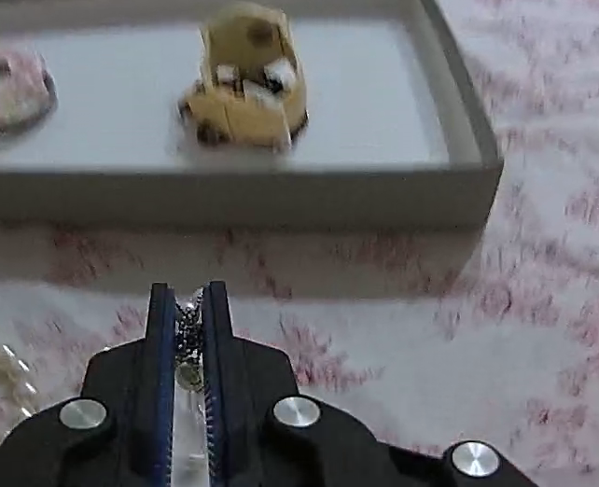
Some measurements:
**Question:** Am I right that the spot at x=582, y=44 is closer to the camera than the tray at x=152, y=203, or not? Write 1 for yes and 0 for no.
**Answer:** 0

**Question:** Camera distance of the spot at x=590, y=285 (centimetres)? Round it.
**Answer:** Close to 21 cm.

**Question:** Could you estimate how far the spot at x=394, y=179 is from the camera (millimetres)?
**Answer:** 205 mm or so.

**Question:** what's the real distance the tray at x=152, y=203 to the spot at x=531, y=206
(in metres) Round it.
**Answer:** It's about 0.16 m.

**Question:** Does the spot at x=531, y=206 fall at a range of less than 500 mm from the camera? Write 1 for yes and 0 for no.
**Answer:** 1

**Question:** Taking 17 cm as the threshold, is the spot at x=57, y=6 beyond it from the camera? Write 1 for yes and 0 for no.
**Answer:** 1

